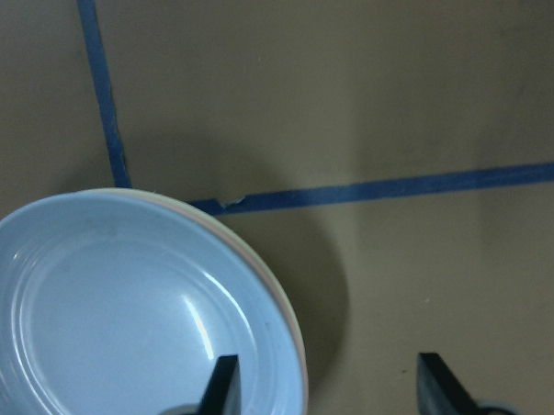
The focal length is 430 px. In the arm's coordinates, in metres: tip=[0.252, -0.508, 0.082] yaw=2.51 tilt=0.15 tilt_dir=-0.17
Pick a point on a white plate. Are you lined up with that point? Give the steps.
White plate: at (125, 296)
Going straight down, the gripper lands at: (336, 293)
Error right in the picture ≈ -0.126 m
Error up in the picture ≈ -0.003 m
Picture right, in the arm's axes = (cos(yaw), sin(yaw)) = (cos(2.51), sin(2.51)) = (-0.807, 0.590)
Picture up, in the arm's axes = (-sin(yaw), cos(yaw)) = (-0.590, -0.807)
Move = error right × picture right + error up × picture up = -0.126 × (-0.807, 0.590) + (-0.003) × (-0.590, -0.807) = (0.103, -0.072) m
Target = tip + move = (0.252, -0.508) + (0.103, -0.072) = (0.355, -0.580) m
Length of the move = √(0.103² + (-0.072)²) = 0.126 m
Lined up (within 0.02 m)? 0.126 ≥ 0.02, so no
